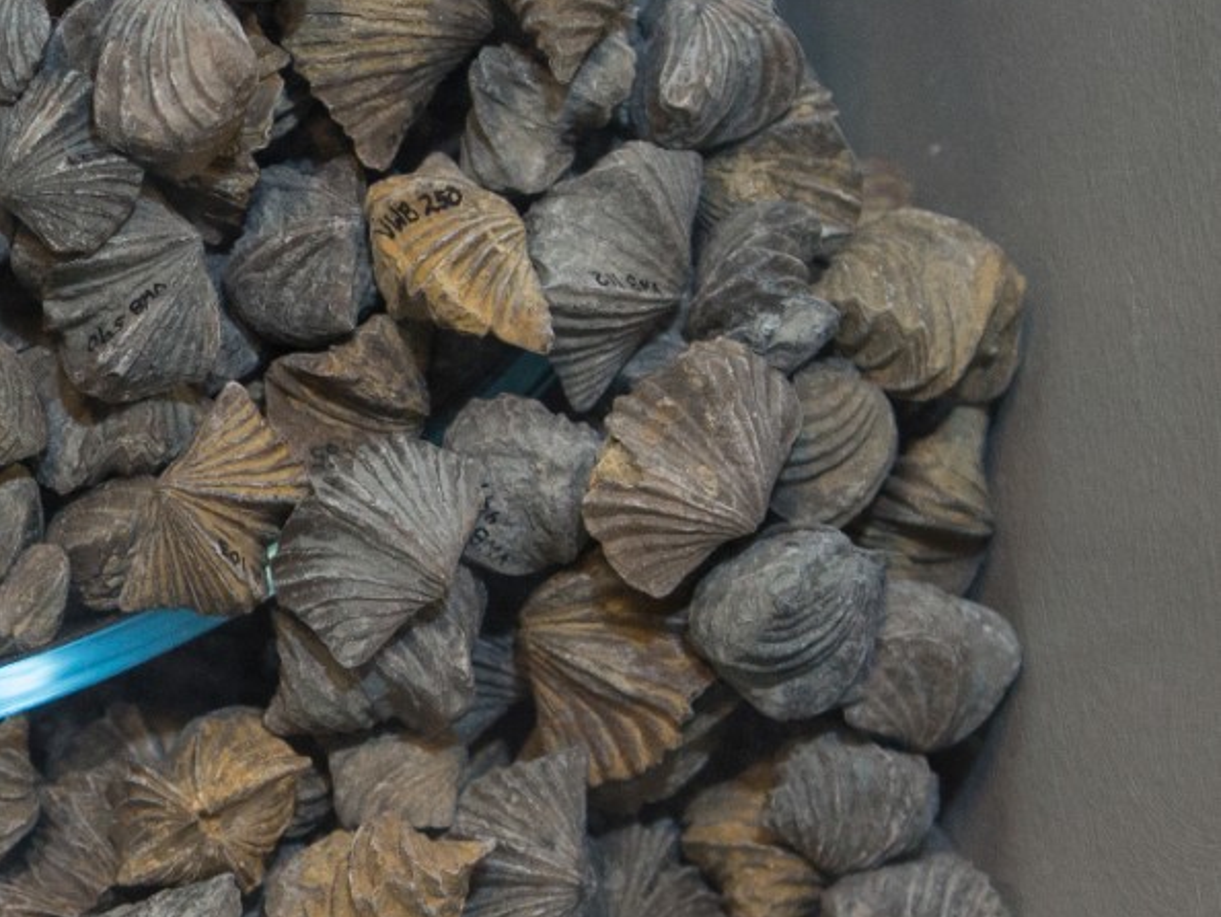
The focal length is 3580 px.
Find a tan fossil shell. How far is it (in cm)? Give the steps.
Pixel: (689, 463)
Edge pixels: (621, 576), (755, 358)
Size in pixels = sqrt((755 - 621)^2 + (576 - 358)^2) = 256 px
Real size ≈ 3.0 cm
Depth = focal length * real size / size in pixels = 3580 * 3.0 / 256 = 42.0 cm
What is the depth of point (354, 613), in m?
0.416
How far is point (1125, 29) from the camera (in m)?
0.420
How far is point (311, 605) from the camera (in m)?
0.418
